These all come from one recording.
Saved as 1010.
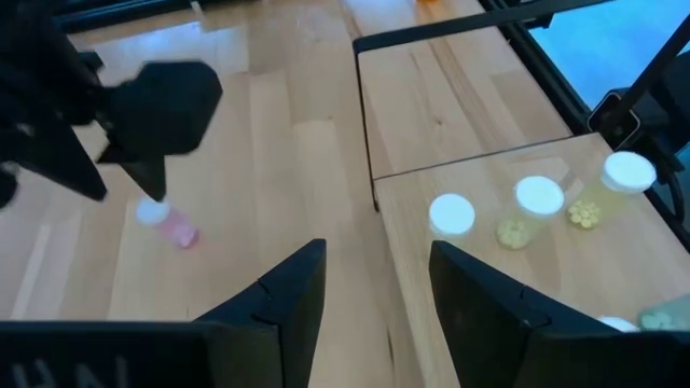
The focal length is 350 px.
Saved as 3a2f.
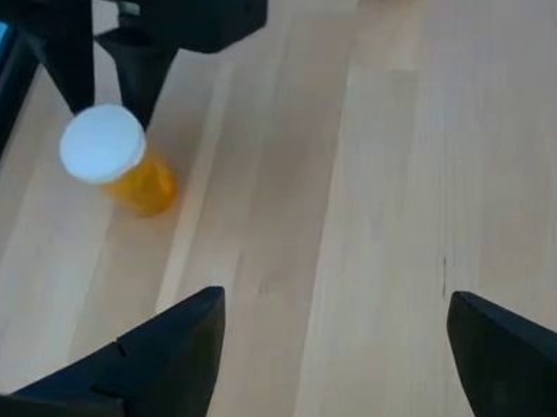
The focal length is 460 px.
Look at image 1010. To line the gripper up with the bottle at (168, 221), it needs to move 16.5 centimeters left.
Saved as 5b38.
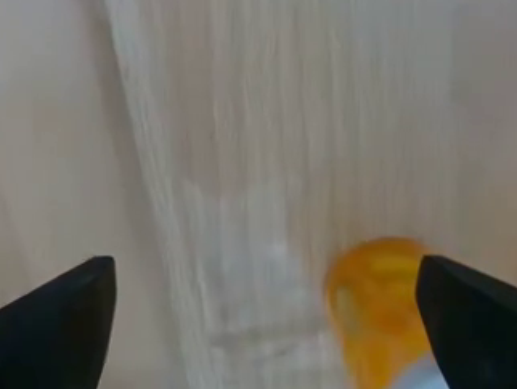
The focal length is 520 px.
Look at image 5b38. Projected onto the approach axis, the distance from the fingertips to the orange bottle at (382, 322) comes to 2.5 centimeters.
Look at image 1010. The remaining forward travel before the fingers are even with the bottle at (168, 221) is 17.6 centimeters.
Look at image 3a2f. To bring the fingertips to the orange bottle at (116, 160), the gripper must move 10.6 centimeters left, 0.8 centimeters up and 14.3 centimeters forward.
